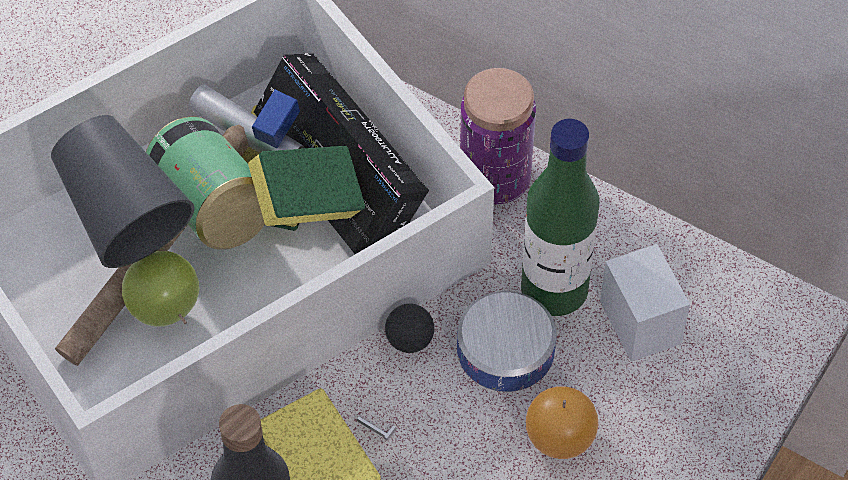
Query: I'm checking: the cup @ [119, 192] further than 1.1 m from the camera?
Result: Yes
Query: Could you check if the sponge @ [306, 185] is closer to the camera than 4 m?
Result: Yes
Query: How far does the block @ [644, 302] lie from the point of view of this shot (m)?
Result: The block @ [644, 302] sits about 1.63 m away.
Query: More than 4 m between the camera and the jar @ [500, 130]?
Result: No
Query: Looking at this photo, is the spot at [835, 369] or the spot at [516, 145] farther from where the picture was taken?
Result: The spot at [835, 369] is more distant.
